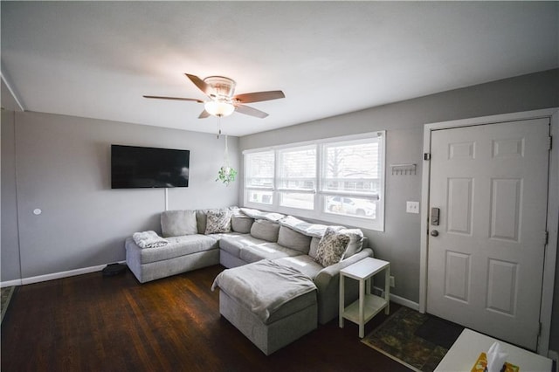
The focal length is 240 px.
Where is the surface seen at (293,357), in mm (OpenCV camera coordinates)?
(124, 1472, 2039)

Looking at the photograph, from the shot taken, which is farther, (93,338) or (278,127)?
(278,127)

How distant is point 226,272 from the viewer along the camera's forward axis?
8.35ft

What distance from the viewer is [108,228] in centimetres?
391

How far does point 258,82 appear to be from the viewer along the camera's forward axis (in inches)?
90.4

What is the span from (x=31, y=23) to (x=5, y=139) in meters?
2.82

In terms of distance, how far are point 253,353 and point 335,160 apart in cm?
259

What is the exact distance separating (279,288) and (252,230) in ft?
6.89

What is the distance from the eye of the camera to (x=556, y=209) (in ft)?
6.40

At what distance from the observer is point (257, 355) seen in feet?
6.72

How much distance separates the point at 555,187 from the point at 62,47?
13.0ft

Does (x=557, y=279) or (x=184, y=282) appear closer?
(x=557, y=279)

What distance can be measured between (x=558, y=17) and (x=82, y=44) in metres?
2.94

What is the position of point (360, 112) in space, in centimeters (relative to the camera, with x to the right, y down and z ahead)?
(108, -99, 319)

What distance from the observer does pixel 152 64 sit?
1.92 metres

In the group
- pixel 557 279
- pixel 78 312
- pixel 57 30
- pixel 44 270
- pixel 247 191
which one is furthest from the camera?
pixel 247 191

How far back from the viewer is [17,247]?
3.28 meters

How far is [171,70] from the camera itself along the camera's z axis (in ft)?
6.67

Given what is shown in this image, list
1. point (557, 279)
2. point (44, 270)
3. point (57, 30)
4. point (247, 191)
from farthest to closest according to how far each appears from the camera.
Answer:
point (247, 191) → point (44, 270) → point (557, 279) → point (57, 30)

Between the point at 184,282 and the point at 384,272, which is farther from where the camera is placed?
the point at 184,282

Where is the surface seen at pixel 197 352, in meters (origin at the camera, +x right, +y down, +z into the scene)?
(-0.71, 1.45, 2.08)

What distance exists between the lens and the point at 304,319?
227 centimetres

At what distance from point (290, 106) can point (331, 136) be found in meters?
0.86
